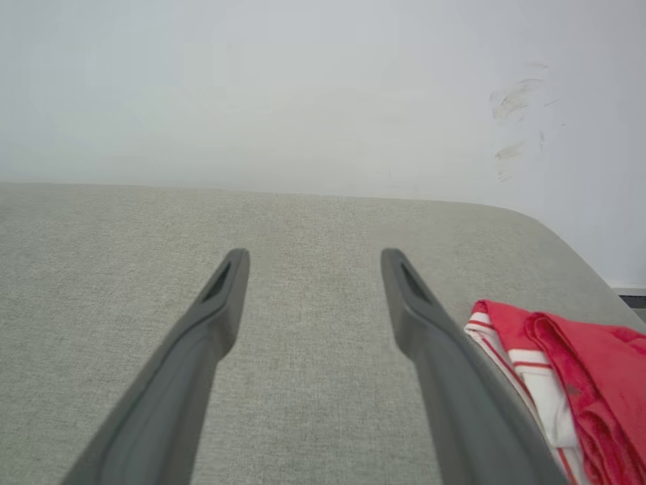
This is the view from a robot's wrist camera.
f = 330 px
The garment at pixel [622, 384] — depth, in cm? Answer: 19.2 centimetres.
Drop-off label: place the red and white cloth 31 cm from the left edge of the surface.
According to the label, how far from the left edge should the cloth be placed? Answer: The cloth should be placed 31 cm from the left edge.
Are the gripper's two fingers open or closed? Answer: Open
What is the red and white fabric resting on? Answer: The grey textured surface
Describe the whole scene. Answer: Two dark grey gripper fingers reach over a mostly bare grey surface with a fabric-like texture. A bundle of red and white cloth lies at the lower right. Behind the surface is a pale wall with some brownish smudges on its right side.
